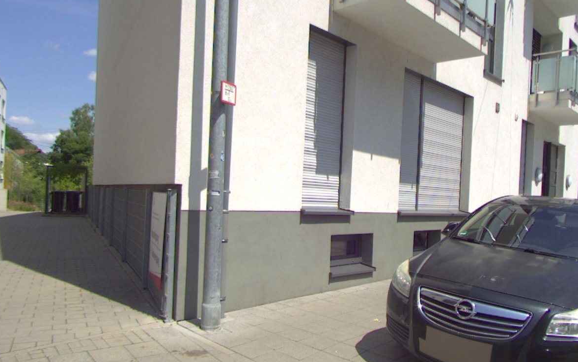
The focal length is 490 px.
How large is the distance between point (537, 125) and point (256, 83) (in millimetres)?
10635

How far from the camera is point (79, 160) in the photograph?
2201cm

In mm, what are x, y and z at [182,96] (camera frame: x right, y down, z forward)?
(-1082, -829, 4992)

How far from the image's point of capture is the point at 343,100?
7286mm

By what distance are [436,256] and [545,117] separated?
38.5ft

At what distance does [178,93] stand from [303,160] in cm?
225

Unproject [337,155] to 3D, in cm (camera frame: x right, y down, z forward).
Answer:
(71, -36, 722)

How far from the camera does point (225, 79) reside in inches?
186

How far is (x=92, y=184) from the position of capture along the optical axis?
17.8m

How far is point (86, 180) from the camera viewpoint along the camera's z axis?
71.8 ft

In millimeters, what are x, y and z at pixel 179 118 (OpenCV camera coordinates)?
(-1108, -608, 4961)

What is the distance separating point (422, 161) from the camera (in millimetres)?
9132

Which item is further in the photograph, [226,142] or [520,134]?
[520,134]

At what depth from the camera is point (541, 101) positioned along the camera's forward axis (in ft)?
42.1

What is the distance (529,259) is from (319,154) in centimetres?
351

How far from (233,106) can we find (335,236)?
8.90ft

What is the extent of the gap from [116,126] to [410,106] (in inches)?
247

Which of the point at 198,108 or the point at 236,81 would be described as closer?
the point at 198,108

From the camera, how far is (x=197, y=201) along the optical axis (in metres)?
5.12

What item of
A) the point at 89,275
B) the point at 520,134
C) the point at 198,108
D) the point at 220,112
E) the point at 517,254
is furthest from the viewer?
the point at 520,134

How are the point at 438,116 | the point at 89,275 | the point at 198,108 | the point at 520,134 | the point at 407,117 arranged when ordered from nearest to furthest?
the point at 198,108 → the point at 89,275 → the point at 407,117 → the point at 438,116 → the point at 520,134

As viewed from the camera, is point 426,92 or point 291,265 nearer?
point 291,265

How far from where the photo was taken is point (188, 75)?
5034 mm
